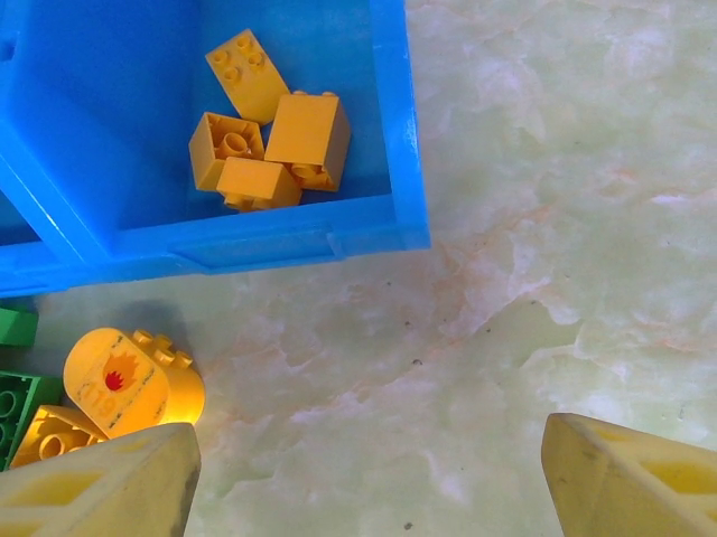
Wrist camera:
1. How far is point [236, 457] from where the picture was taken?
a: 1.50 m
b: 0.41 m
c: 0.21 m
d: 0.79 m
c
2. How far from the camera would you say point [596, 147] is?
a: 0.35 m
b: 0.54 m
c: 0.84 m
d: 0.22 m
d
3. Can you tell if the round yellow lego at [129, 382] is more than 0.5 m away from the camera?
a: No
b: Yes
a
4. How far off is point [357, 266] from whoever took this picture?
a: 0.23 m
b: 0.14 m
a
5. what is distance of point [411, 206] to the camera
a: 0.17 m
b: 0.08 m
a
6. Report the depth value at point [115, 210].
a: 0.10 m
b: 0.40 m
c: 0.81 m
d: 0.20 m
d
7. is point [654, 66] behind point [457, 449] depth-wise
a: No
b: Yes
b
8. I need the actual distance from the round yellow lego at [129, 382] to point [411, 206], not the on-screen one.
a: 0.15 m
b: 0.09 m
a
